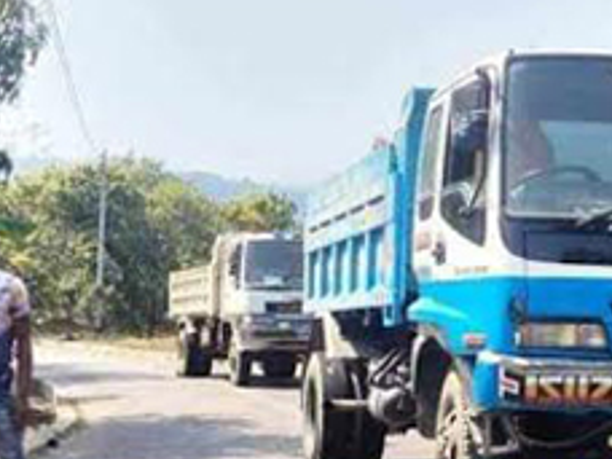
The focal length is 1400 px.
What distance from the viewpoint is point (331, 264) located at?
1189 cm

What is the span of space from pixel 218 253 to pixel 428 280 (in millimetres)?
18910

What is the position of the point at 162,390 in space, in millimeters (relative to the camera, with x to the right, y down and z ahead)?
(-2274, 2601, 23394)

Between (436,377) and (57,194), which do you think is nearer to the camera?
(436,377)

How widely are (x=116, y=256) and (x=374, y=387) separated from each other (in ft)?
147

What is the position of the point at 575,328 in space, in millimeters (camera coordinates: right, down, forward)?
(1290, 478, 6640)

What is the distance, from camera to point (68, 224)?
55.3 m

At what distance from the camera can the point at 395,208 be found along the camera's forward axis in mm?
9146

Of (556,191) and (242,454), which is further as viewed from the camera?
(242,454)

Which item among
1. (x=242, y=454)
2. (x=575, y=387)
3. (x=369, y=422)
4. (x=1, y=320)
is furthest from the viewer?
(x=242, y=454)

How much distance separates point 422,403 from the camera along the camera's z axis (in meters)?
8.43

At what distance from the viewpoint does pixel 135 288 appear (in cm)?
5399

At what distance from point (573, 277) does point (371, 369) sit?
384 cm

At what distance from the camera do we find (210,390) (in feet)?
77.3

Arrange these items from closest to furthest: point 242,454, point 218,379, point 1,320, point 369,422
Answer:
point 1,320 → point 369,422 → point 242,454 → point 218,379

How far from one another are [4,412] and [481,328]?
8.49 ft

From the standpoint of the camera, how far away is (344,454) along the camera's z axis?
36.8 feet

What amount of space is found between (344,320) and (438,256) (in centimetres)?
358

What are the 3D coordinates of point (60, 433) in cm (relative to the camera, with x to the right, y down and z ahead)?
(-258, 217, 1558)

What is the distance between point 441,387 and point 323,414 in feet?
9.57

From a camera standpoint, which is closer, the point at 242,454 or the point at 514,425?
the point at 514,425

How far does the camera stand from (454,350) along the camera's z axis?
7.26 meters

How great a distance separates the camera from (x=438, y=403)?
8.16m
